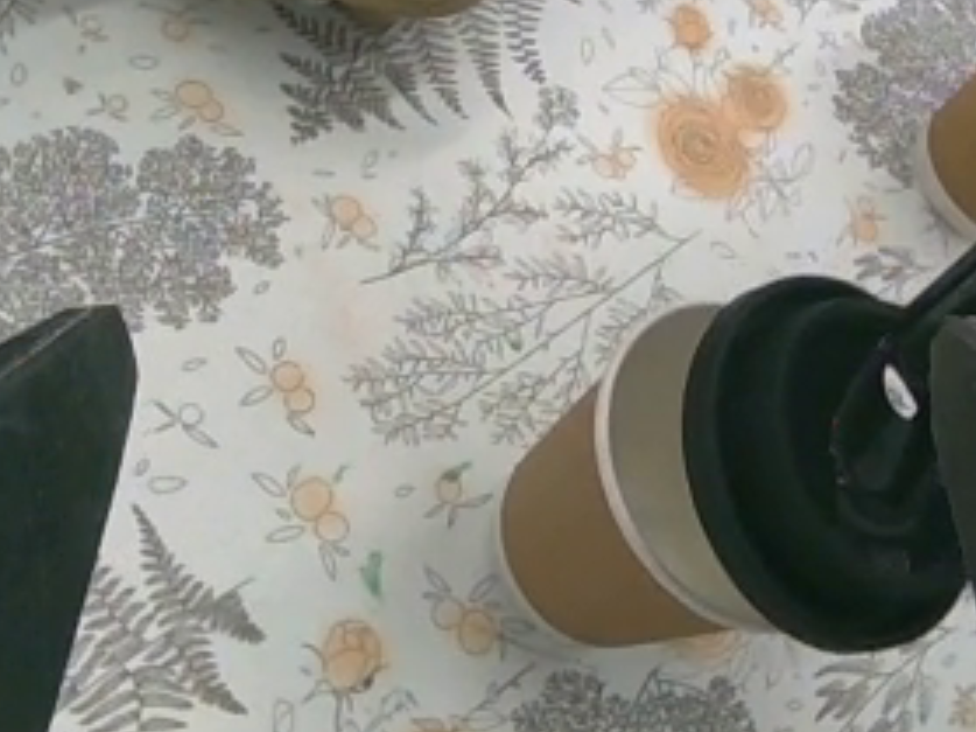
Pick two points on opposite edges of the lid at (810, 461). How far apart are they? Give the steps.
Real span ≈ 8.3 cm
Edge pixels: (769, 287), (855, 648)
Span in pixels = √((855 - 769)² + (648 - 287)²) = 371 px
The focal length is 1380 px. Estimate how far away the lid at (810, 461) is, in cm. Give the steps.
Depth = focal length · real span / span in pixels = 1380 · 8.3 / 371 = 30.9 cm
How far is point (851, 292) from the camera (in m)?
0.332
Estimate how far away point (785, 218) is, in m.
0.529
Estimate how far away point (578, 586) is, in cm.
36.2
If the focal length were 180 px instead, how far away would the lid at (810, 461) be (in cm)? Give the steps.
Depth = focal length · real span / span in pixels = 180 · 8.3 / 371 = 4.0 cm
